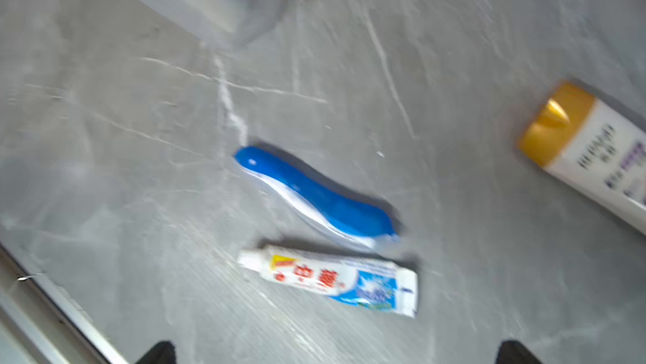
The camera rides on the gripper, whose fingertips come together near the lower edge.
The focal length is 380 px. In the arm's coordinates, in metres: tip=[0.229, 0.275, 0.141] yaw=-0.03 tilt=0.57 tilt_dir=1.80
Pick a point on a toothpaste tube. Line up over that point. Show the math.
Toothpaste tube: at (361, 282)
Going straight down, the gripper lands at: (374, 259)
Error right in the picture ≈ -0.007 m
Error up in the picture ≈ -0.011 m
Picture right, in the arm's axes = (cos(yaw), sin(yaw)) = (cos(-0.03), sin(-0.03)) = (1.000, -0.030)
Picture up, in the arm's axes = (-sin(yaw), cos(yaw)) = (0.030, 1.000)
Move = error right × picture right + error up × picture up = -0.007 × (1.000, -0.030) + (-0.011) × (0.030, 1.000) = (-0.007, -0.011) m
New position = tip + move = (0.229, 0.275) + (-0.007, -0.011) = (0.222, 0.264) m
Distance to move = √((-0.007)² + (-0.011)²) = 0.013 m
Already lined up (within 0.02 m)? 0.013 < 0.02, so yes
